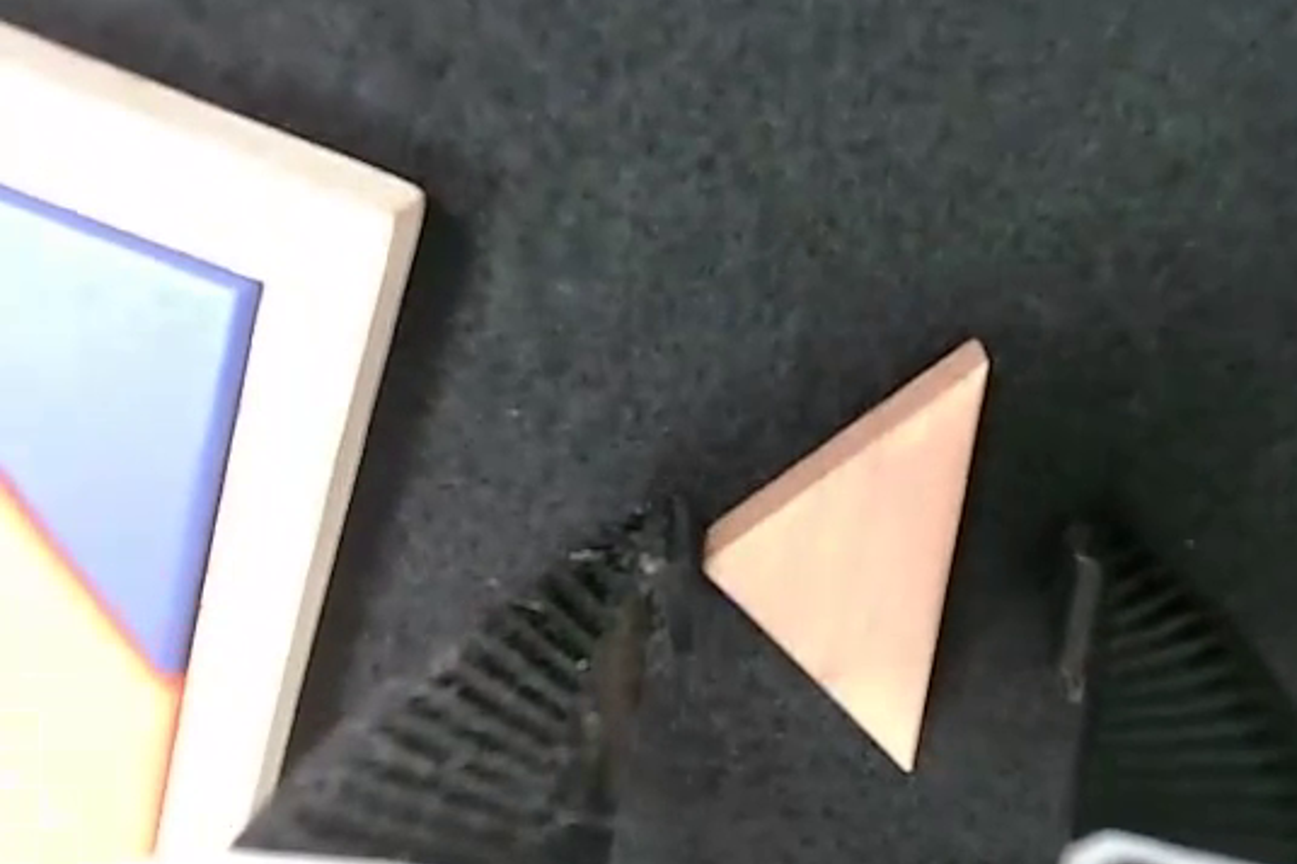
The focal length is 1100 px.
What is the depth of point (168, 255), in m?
0.101
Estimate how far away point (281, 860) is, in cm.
7.9
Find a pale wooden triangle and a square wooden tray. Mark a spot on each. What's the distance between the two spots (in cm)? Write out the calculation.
Pale wooden triangle: pixel (860, 548), depth ≈ 11.4 cm
Square wooden tray: pixel (327, 342), depth ≈ 10.4 cm
Gap in the image plane ≈ 5.5 cm
Depth gap = 11.4 − 10.4 = 1.0 cm
Total distance = √(gap in the image plane² + depth gap²) = √(5.5² + 1.0²) = 5.6 cm
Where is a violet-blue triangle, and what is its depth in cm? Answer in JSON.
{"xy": [110, 390], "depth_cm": 10.8}
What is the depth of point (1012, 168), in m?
0.101
